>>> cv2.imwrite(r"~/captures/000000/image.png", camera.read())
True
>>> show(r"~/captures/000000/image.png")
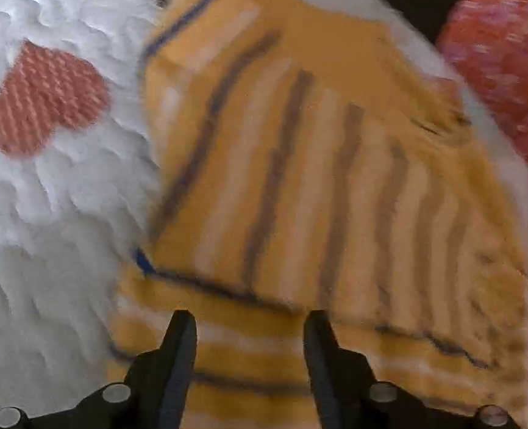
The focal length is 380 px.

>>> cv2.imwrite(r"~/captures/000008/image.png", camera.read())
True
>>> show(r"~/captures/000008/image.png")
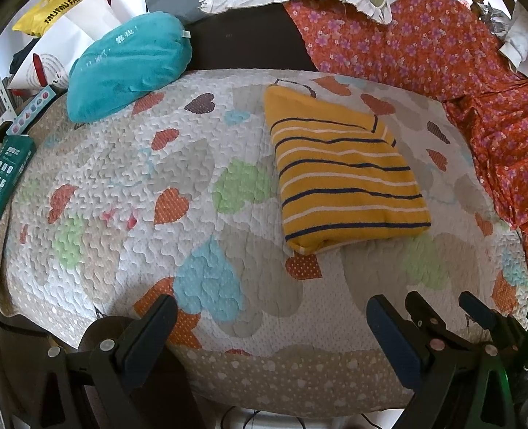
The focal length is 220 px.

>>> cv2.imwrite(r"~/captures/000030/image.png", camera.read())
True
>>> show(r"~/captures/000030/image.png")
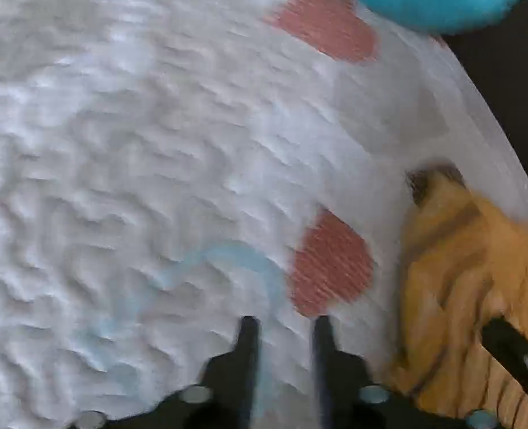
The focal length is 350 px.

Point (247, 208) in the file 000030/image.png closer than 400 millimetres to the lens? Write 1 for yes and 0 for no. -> 1
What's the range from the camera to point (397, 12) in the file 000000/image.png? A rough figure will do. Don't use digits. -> three hundred eighty-four millimetres
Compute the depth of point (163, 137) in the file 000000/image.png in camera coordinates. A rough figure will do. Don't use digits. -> one hundred forty-seven millimetres
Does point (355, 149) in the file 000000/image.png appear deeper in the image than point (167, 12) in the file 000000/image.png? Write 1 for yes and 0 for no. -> 1
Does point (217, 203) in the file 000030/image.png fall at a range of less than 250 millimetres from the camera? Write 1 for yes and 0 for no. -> 1
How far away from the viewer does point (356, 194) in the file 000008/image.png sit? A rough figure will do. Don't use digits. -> two hundred forty millimetres
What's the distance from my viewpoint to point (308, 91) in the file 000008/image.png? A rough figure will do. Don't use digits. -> four hundred fifty-two millimetres
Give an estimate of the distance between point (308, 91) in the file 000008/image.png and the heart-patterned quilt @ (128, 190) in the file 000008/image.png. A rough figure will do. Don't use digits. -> four hundred twenty-two millimetres
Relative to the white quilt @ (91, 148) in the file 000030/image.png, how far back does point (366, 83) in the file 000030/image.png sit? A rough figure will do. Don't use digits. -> ninety-three millimetres
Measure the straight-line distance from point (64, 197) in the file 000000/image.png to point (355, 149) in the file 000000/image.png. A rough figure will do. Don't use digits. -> one hundred sixty-three millimetres
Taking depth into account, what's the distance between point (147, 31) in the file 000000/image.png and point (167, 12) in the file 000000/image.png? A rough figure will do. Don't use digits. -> twenty-one millimetres
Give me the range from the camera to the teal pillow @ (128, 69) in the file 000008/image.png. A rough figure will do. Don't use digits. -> three hundred eighty-four millimetres
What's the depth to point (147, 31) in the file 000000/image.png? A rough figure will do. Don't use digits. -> one hundred eighty-five millimetres
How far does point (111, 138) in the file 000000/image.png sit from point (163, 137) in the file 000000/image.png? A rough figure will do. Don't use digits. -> thirty-four millimetres
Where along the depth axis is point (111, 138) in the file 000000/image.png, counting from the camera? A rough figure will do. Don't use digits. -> one hundred sixty-two millimetres
